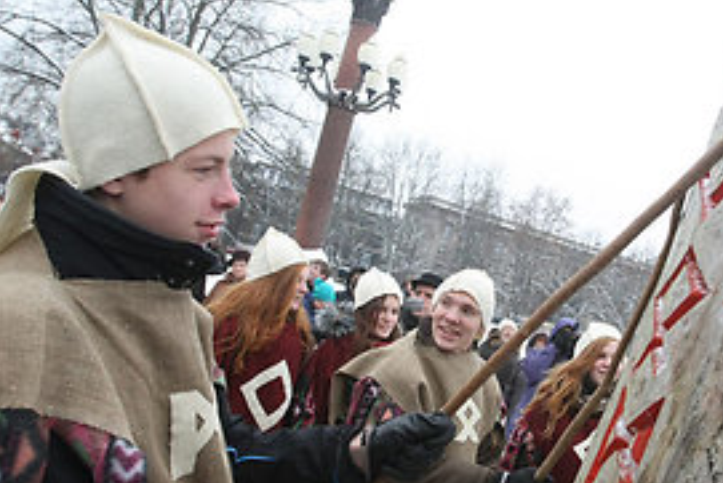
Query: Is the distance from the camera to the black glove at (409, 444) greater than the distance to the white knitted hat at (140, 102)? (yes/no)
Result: Yes
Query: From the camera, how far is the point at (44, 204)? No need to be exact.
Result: About 4 feet
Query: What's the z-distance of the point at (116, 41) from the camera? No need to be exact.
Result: About 4 feet
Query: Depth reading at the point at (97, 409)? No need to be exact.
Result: About 4 feet
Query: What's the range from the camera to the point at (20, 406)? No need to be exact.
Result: About 4 feet
